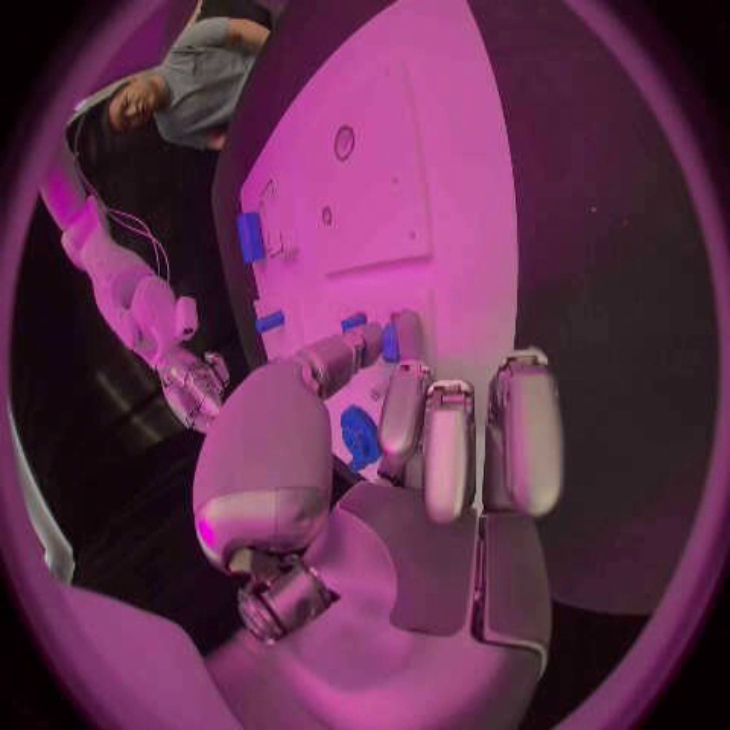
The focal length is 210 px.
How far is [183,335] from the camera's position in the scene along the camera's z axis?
237mm

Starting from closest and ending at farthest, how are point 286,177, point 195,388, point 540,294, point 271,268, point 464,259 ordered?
point 540,294, point 464,259, point 286,177, point 195,388, point 271,268

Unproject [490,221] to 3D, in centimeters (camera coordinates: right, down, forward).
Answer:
(6.7, -6.5, 9.0)

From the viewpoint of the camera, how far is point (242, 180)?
11.01 inches

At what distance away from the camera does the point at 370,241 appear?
13.9 centimetres

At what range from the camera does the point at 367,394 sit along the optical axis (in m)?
0.209

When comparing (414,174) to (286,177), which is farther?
(286,177)

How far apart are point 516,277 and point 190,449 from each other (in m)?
1.434

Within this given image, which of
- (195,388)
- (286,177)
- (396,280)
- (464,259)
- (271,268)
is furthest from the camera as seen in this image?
(271,268)

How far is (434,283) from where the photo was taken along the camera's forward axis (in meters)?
0.125

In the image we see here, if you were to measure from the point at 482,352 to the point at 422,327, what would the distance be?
0.042 meters

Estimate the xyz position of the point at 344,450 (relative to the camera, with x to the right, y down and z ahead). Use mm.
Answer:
(-33, 97, 294)

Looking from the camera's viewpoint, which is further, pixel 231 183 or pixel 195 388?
pixel 231 183

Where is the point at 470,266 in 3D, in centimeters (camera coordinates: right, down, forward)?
(6.1, -4.8, 10.6)

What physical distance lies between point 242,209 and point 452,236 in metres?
0.388

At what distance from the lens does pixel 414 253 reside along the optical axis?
12.0 cm

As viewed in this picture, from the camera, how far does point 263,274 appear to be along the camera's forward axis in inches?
11.88

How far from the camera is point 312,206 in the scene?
6.56 inches

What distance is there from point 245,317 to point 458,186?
20.65 inches

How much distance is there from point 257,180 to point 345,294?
0.747ft

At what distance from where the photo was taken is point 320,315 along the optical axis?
0.707ft

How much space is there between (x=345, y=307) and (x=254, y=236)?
7.64 inches

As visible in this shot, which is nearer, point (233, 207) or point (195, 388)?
point (195, 388)
